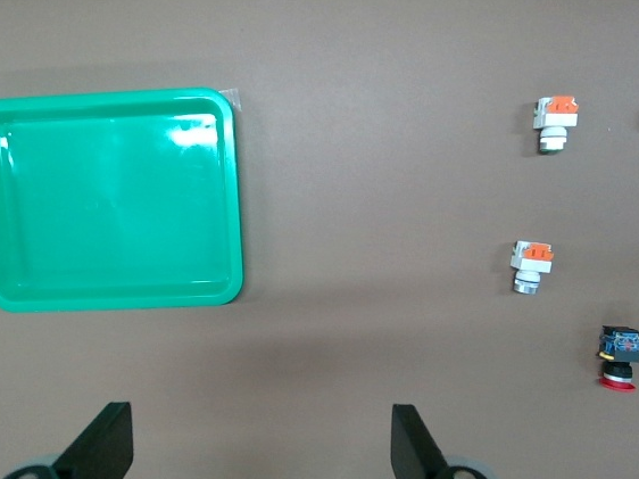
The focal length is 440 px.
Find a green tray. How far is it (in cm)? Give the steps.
Position in the image: (106, 198)
Endpoints: (98, 93), (109, 308)
Span in pixels = √((109 − 98)² + (308 − 93)²) = 215 px
Physical span ≈ 26.4 cm
Distance = focal length × physical span ÷ span in pixels = 440 × 26.4 ÷ 215 = 54.0 cm
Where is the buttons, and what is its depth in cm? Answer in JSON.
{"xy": [530, 264], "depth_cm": 53.5}
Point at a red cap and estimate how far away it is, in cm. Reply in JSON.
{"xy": [620, 357], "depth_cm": 54.2}
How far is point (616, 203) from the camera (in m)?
0.547
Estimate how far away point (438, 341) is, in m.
0.577
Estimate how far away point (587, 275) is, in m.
0.560
